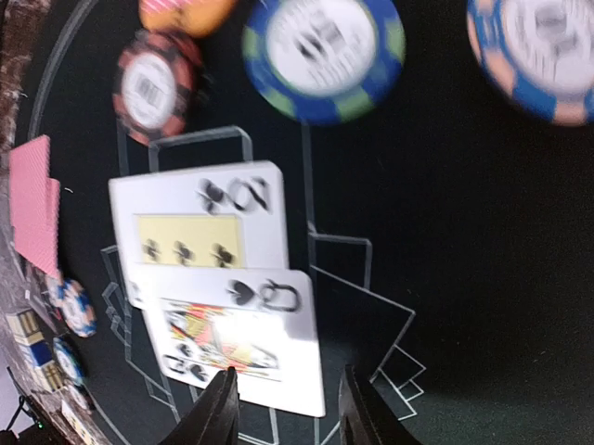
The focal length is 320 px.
Q: Find the depth of point x=316, y=154. I need it in mm. Roughly is fine.
A: roughly 90 mm
Q: Is point x=145, y=244 further back in the scene than point x=524, y=349?
A: yes
Q: Give me the depth of point x=196, y=194. I need it in mm. Roughly is fine.
A: roughly 111 mm
Q: is point x=170, y=324 further away than 60 mm from cam
A: yes
Q: Give me the range from the camera to point x=338, y=140. I need it in mm. Roughly is fine.
A: roughly 87 mm
Q: Less than 70 mm between the lens and point x=389, y=267?
A: no
